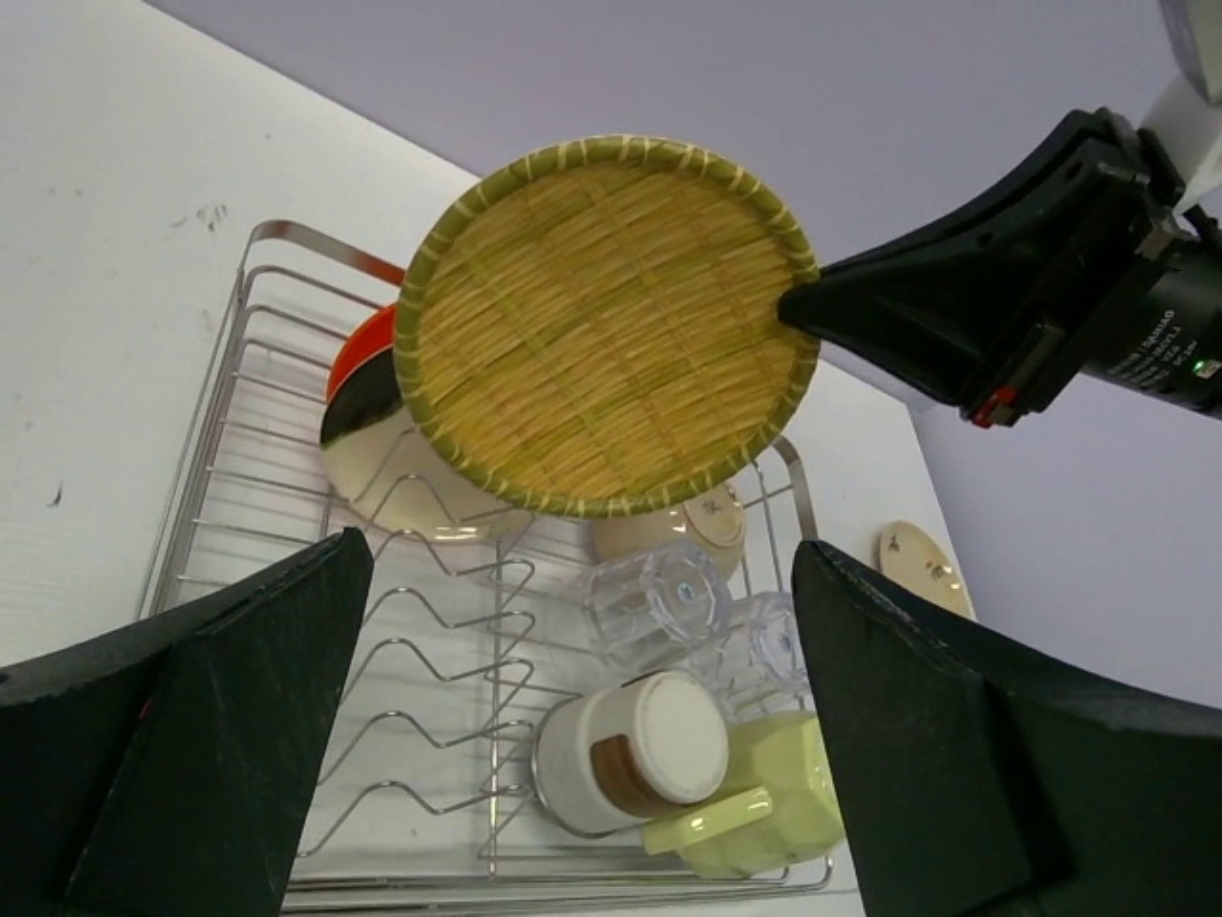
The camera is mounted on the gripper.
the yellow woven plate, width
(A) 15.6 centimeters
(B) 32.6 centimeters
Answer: A
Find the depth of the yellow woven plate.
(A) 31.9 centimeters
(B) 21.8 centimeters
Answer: A
